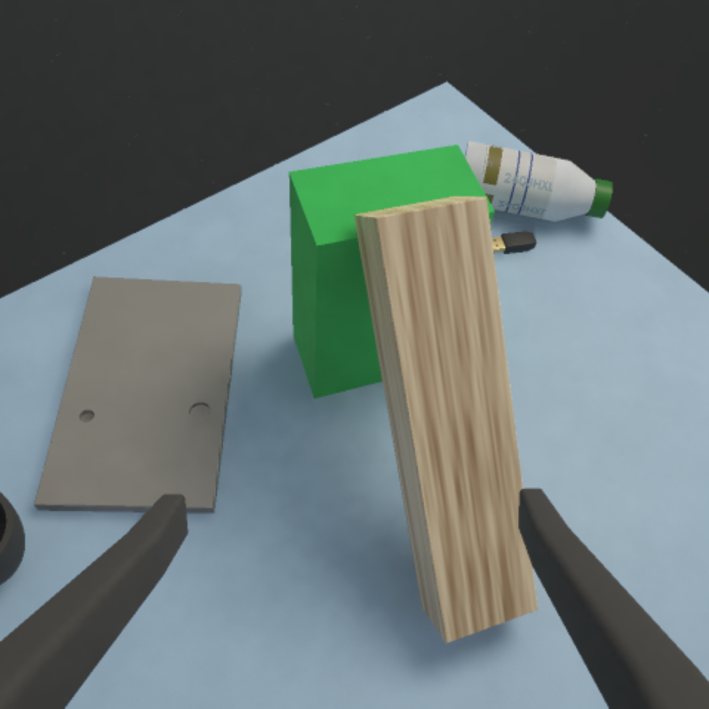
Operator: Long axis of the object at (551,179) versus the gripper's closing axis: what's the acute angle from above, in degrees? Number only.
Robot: 10
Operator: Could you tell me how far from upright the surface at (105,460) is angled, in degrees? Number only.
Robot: 90
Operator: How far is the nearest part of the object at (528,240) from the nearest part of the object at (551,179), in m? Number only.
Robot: 0.015
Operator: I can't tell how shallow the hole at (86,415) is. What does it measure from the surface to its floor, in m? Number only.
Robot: 0.005
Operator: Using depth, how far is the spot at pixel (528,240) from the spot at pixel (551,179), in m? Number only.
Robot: 0.050
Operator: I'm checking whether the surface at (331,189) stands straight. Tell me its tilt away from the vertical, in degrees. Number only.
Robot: 90
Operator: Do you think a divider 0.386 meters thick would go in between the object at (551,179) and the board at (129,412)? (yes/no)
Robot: No.
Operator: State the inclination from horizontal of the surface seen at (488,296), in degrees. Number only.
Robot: 46
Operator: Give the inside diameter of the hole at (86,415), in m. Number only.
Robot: 0.009
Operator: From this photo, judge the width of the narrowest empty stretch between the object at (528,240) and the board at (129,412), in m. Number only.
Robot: 0.194
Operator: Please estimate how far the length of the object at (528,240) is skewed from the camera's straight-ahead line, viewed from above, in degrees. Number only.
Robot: 74
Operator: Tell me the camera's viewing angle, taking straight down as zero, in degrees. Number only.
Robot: 33
